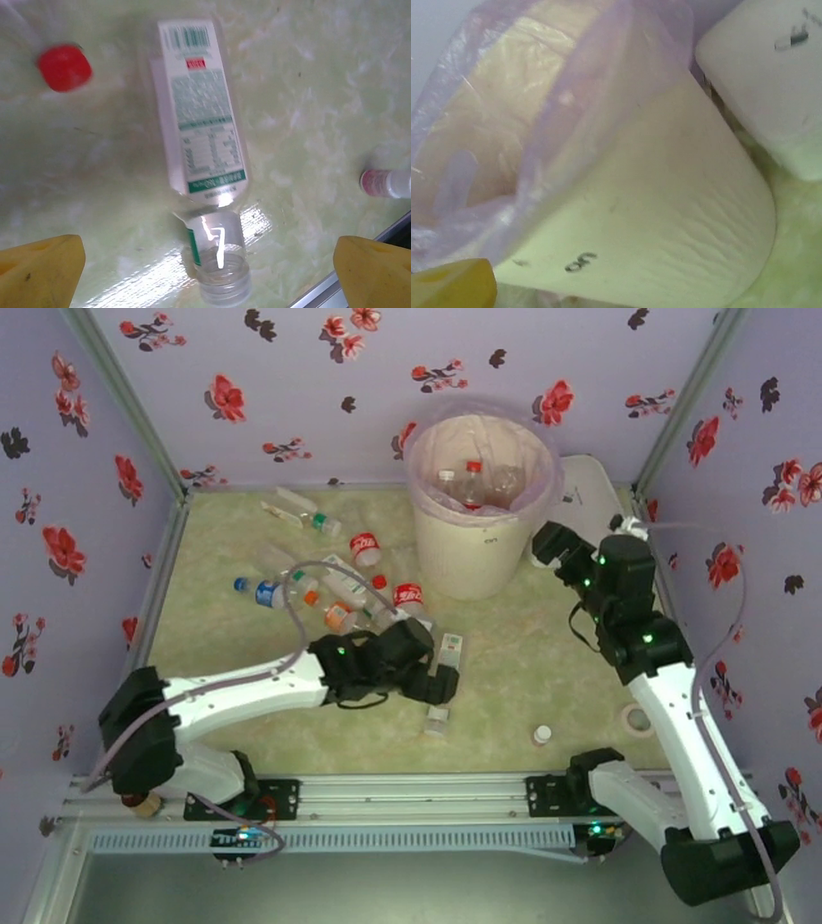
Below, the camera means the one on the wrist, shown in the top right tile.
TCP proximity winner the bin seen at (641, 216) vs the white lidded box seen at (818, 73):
The bin
